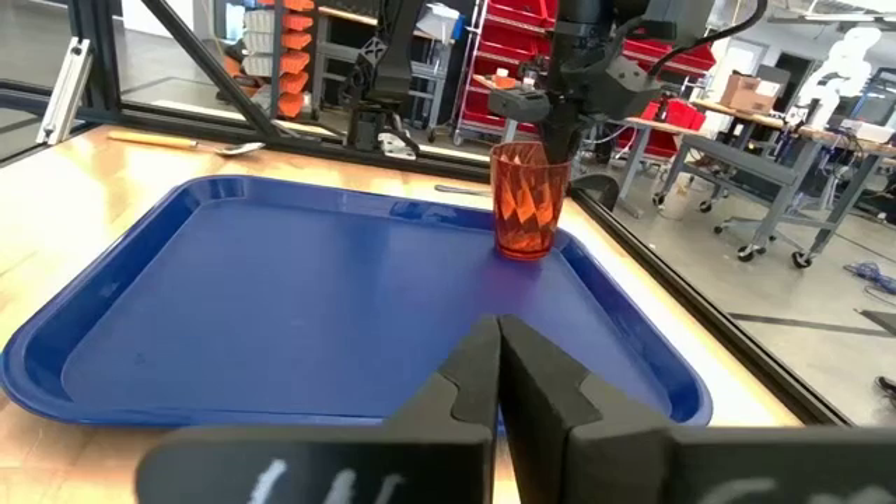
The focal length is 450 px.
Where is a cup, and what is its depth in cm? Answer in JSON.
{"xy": [529, 181], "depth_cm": 47.0}
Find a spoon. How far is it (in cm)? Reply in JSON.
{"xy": [147, 139], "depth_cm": 58.3}
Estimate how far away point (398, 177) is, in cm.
67.8
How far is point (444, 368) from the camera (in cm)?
7.6
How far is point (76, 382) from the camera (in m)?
0.248
